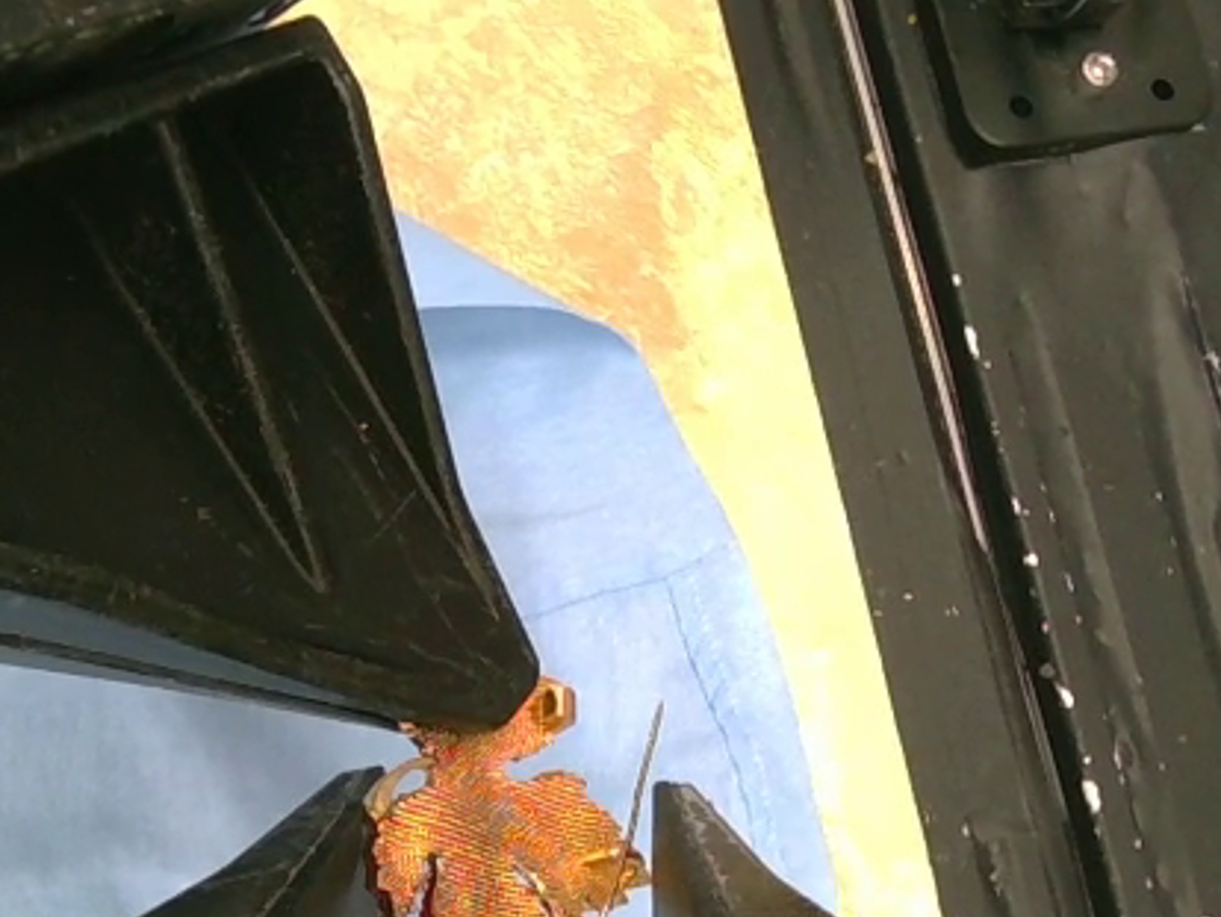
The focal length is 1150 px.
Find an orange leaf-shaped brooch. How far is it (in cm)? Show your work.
Pixel: (499, 862)
Edges: (419, 751), (628, 888)
Size in pixels = √((628 − 419)² + (888 − 751)²) = 250 px
True size ≈ 3.1 cm
Depth = focal length × true size / size in pixels = 1150 × 3.1 / 250 = 14.3 cm
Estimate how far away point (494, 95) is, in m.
0.28
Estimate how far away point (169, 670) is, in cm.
11.9
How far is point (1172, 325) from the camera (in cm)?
29.0
